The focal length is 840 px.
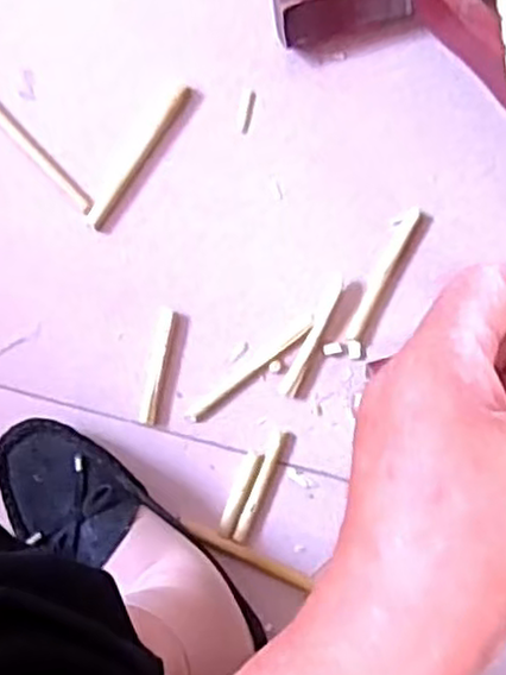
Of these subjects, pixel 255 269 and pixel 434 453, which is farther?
pixel 255 269

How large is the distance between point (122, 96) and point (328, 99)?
0.14 metres

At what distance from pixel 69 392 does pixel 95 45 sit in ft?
0.73

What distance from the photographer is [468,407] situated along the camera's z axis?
0.719 feet

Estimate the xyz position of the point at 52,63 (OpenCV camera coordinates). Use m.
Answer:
(-0.131, -0.173, 0.571)

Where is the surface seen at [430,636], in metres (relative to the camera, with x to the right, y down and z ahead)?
(0.043, 0.072, 0.197)

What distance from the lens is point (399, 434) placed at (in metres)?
0.22

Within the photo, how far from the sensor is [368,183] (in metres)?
0.60

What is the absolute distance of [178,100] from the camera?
0.58m

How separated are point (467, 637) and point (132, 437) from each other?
1.332 ft

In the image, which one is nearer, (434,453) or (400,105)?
(434,453)

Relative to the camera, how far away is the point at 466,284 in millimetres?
252

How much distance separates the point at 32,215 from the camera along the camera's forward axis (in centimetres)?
56.8

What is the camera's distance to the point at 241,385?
1.924 ft

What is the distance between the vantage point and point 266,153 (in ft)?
1.93

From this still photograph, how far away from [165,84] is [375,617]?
0.45 m

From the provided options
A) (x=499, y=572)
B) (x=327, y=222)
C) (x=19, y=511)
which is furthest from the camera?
(x=327, y=222)

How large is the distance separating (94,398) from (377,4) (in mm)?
307

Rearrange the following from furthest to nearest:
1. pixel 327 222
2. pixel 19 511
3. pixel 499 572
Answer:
pixel 327 222
pixel 19 511
pixel 499 572

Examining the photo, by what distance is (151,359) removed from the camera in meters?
0.57

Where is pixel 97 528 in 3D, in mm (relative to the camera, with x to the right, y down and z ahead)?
(-99, 122, 520)

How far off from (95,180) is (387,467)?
404 millimetres

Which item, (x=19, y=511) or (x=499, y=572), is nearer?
(x=499, y=572)
